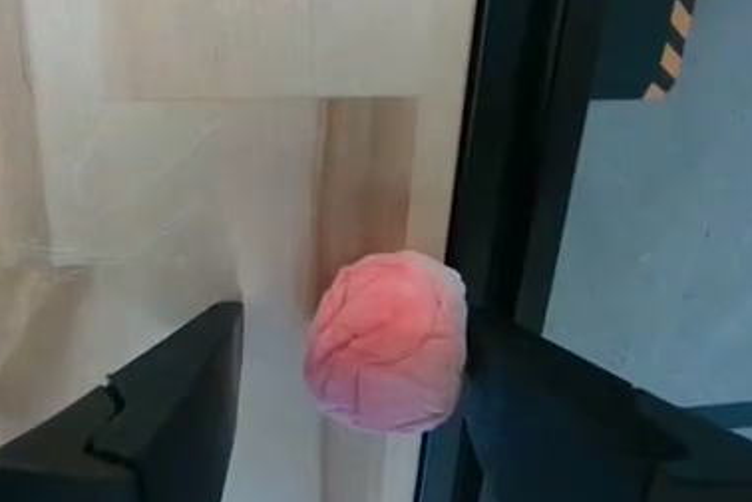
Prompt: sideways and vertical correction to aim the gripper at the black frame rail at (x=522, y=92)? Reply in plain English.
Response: Just 1.1in to the right and 1.6in up.

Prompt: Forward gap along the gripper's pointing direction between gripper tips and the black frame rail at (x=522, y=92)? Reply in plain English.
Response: Approximately 0.3in.

